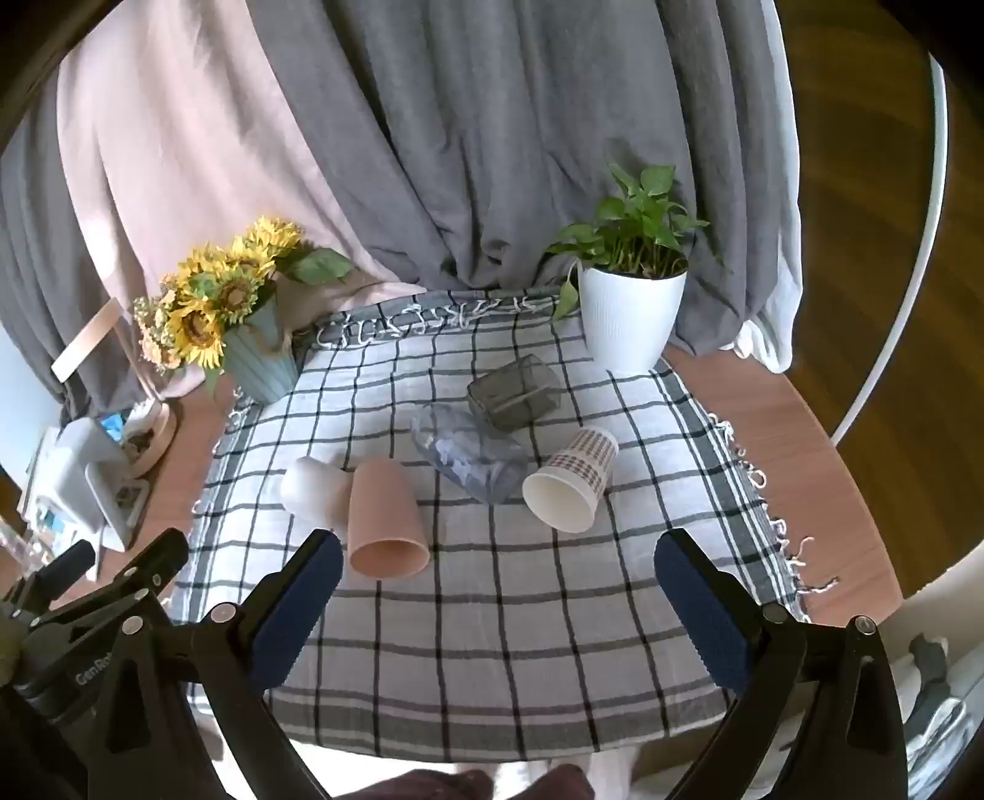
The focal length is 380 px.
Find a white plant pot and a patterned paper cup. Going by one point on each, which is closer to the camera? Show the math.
White plant pot: at (626, 315), depth: about 41.3 cm
Patterned paper cup: at (561, 493), depth: about 32.7 cm
Comparison: 32.7 < 41.3
Closer: patterned paper cup
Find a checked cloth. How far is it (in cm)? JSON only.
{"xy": [531, 642], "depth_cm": 28.1}
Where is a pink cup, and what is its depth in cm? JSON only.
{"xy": [401, 554], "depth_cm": 33.8}
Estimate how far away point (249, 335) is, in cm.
43.3
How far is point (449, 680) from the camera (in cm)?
26.2
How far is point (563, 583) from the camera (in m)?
0.314
